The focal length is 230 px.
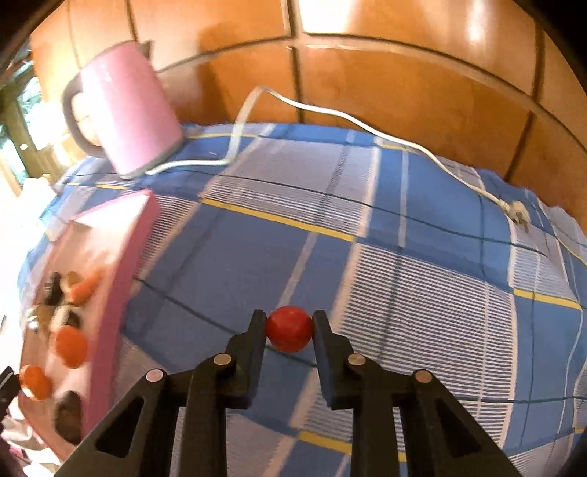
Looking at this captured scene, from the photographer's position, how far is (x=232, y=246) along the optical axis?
0.19 m

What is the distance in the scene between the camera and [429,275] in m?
0.16

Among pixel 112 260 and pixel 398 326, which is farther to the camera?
pixel 112 260

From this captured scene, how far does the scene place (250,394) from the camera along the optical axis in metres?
0.06

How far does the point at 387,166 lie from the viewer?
0.23 m

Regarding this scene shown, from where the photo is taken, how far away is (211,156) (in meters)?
0.28

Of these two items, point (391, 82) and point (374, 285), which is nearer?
point (374, 285)

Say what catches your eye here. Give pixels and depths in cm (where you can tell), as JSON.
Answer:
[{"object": "plug", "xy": [516, 217]}, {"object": "small red tomato", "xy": [290, 328], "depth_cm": 10.4}]

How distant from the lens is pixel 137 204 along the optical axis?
8.42 inches

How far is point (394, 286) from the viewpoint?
157 mm

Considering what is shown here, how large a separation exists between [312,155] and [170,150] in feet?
0.76

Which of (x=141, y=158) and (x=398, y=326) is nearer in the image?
(x=398, y=326)

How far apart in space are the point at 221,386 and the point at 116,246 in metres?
0.23

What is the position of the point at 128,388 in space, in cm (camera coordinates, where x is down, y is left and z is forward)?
(10.0, 12.1, 11.6)

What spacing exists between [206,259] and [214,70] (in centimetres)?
36.6

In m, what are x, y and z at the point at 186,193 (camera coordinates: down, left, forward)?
(-0.074, 0.120, 0.239)

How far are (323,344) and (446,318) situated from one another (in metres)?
0.12

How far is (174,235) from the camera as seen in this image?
20.2 cm
